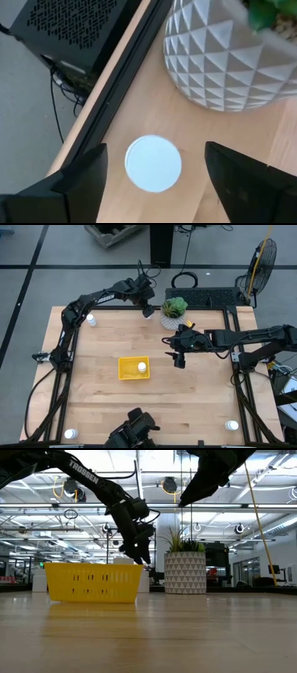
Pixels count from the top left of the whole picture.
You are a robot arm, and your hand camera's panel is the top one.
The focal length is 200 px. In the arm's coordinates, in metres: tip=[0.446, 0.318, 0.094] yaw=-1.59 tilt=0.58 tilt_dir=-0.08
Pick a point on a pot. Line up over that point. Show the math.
Pot: at (227, 62)
Where the gripper would land: (151, 150)
Error right in the picture ≈ 0.044 m
Error up in the picture ≈ 0.049 m
Picture right, in the arm's axes = (cos(yaw), sin(yaw)) = (cos(-1.59), sin(-1.59)) = (-0.019, -1.000)
Picture up, in the arm's axes = (-sin(yaw), cos(yaw)) = (1.000, -0.019)
Move = error right * picture right + error up * picture up = 0.044 * (-0.019, -1.000) + 0.049 * (1.000, -0.019) = (0.048, -0.045) m
New position = tip + move = (0.446, 0.318) + (0.048, -0.045) = (0.494, 0.273) m
Length of the move = sqrt(0.048^2 + (-0.045)^2) = 0.066 m
Lined up before moving (within 0.02 m)? 0.066 >= 0.02, so no
